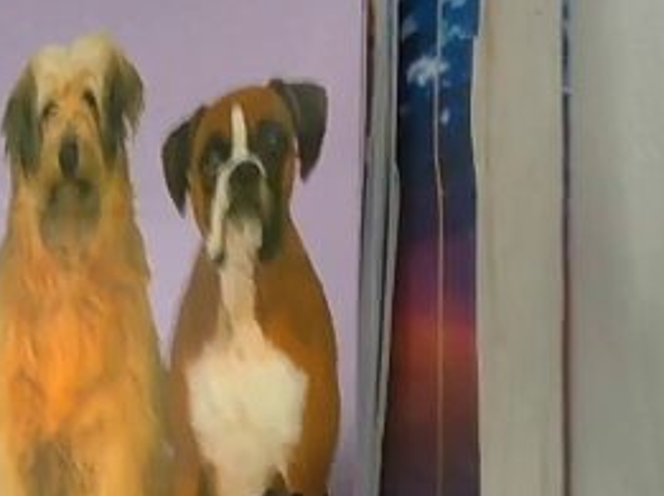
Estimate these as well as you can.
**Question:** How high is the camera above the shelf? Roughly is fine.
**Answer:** The camera is at 17 centimetres.

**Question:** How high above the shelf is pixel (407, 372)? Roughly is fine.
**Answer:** Its height is 3 centimetres.

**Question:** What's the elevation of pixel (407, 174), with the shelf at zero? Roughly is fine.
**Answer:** It's 3 centimetres up.

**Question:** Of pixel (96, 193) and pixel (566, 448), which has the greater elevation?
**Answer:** Pixel (96, 193) is higher.

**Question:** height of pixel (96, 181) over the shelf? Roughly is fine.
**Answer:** Its height is 3 centimetres.

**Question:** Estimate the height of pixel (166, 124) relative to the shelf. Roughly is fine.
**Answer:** Its height is 3 centimetres.

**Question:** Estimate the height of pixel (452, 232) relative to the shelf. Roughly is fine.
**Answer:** Its height is 3 centimetres.

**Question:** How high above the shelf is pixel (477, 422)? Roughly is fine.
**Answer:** Its height is 3 centimetres.

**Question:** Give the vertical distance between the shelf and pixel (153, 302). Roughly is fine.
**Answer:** It's 3 centimetres up.

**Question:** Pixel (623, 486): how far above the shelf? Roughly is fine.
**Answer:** Its height is 0 centimetres.

